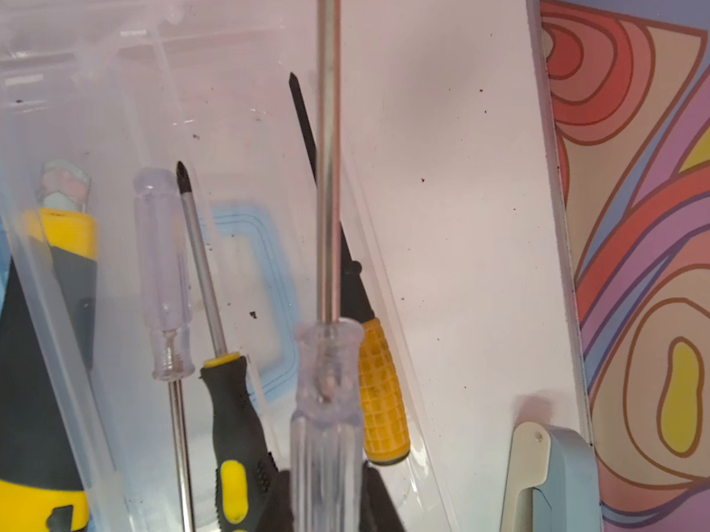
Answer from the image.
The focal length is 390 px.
<question>Need the farther of the spot at pixel (31, 13) and the spot at pixel (541, 53) from the camera. Answer in a sentence.</question>
<answer>Between the spot at pixel (31, 13) and the spot at pixel (541, 53), the more distant from the lens is the spot at pixel (541, 53).</answer>
<question>Need the farther of the spot at pixel (629, 412) and the spot at pixel (370, 217) from the camera. Answer in a sentence.</question>
<answer>Between the spot at pixel (629, 412) and the spot at pixel (370, 217), the more distant from the lens is the spot at pixel (629, 412).</answer>
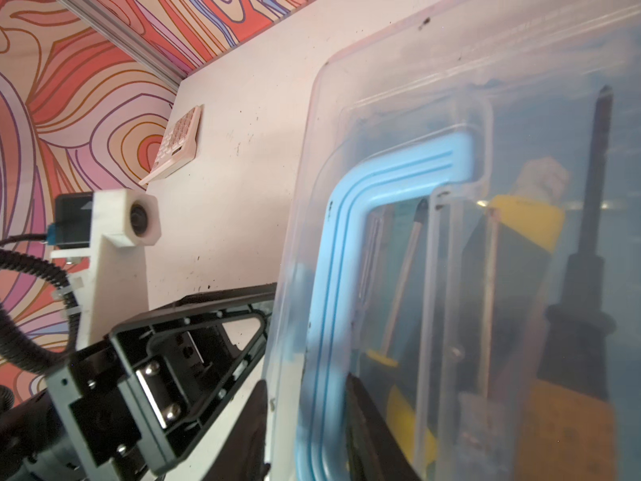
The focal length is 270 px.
<question>Need the farther of the spot at pixel (194, 395) and the spot at pixel (289, 114) from the camera. Answer in a sentence.</question>
<answer>Between the spot at pixel (194, 395) and the spot at pixel (289, 114), the more distant from the lens is the spot at pixel (289, 114).</answer>
<question>Need the farther of the spot at pixel (95, 202) and the spot at pixel (107, 65) from the camera. Answer in a sentence.</question>
<answer>Between the spot at pixel (95, 202) and the spot at pixel (107, 65), the more distant from the lens is the spot at pixel (107, 65).</answer>
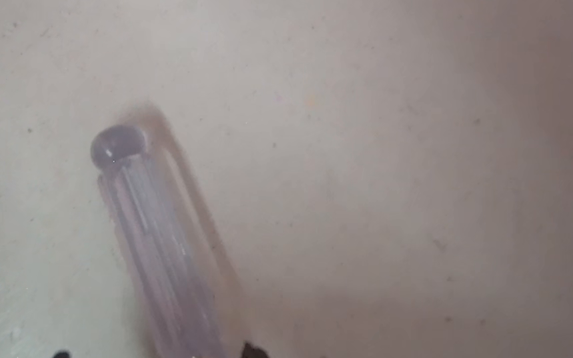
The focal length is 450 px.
<question>Need the farther of the spot at pixel (351, 17) and the spot at pixel (87, 249) from the camera. Answer in a sentence.</question>
<answer>Between the spot at pixel (351, 17) and the spot at pixel (87, 249), the more distant from the lens is the spot at pixel (351, 17).</answer>
<question>Need the farther of the spot at pixel (49, 258) and the spot at pixel (561, 150) from the camera. Answer in a sentence.</question>
<answer>Between the spot at pixel (49, 258) and the spot at pixel (561, 150), the more distant from the lens is the spot at pixel (561, 150).</answer>
